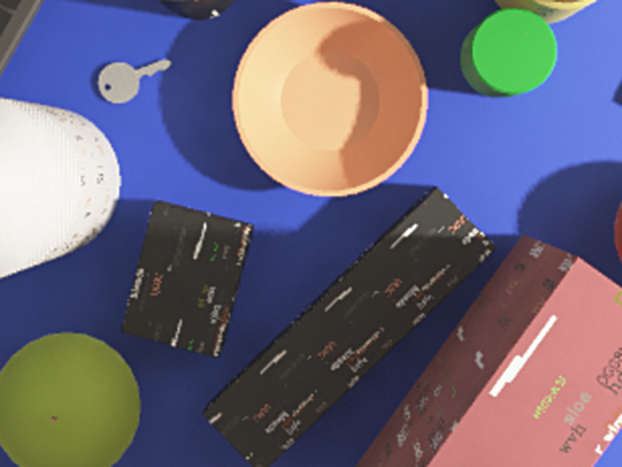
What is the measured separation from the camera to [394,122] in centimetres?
98.1

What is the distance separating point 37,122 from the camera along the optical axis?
0.789m

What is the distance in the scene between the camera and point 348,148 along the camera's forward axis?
991 mm

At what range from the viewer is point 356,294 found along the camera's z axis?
0.957m
